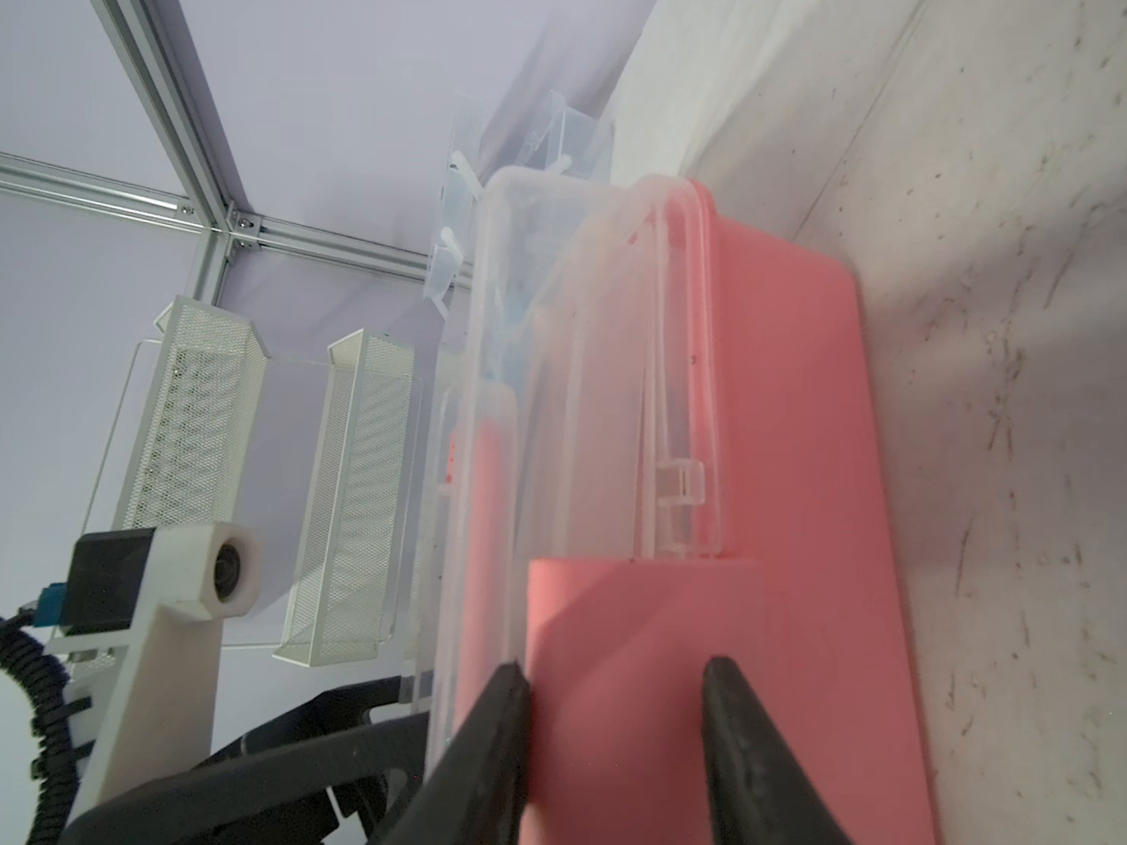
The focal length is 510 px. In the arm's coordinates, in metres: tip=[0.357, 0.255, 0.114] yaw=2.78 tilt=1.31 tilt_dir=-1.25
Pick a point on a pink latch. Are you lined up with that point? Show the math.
Pink latch: at (625, 623)
Spot straight below the gripper: (979, 675)
Offset right in the picture: about 0.010 m, after correcting for the viewing angle (in raw pixels, the point is left of the landing spot)
Offset up in the picture: about 0.011 m
Picture right, in the arm's axes = (cos(yaw), sin(yaw)) = (cos(2.78), sin(2.78)) = (-0.935, 0.354)
Picture up, in the arm's axes = (-sin(yaw), cos(yaw)) = (-0.354, -0.935)
Move = offset right * picture right + offset up * picture up = 0.010 * (-0.935, 0.354) + 0.011 * (-0.354, -0.935) = (-0.013, -0.007) m
Goal = tip + move = (0.357, 0.255) + (-0.013, -0.007) = (0.344, 0.248) m
Distance to move = sqrt((-0.013)^2 + (-0.007)^2) = 0.015 m
Lined up (within 0.02 m)? 0.015 < 0.02, so yes
